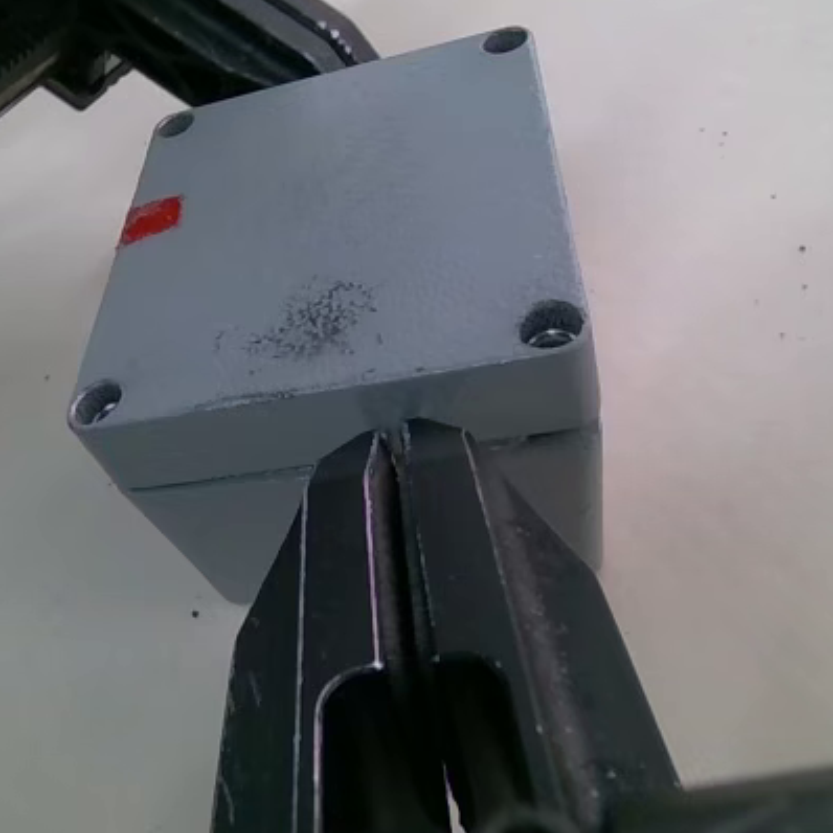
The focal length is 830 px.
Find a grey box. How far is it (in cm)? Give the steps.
Pixel: (348, 260)
Edge pixels: (88, 346), (581, 292)
Size in pixels = √((581 − 88)² + (346 − 292)²) = 496 px
Actual size ≈ 6.6 cm
Depth = focal length × actual size / size in pixels = 830 × 6.6 / 496 = 11.0 cm
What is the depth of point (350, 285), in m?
0.11
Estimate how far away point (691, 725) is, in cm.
12.6
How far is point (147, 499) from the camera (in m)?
0.12
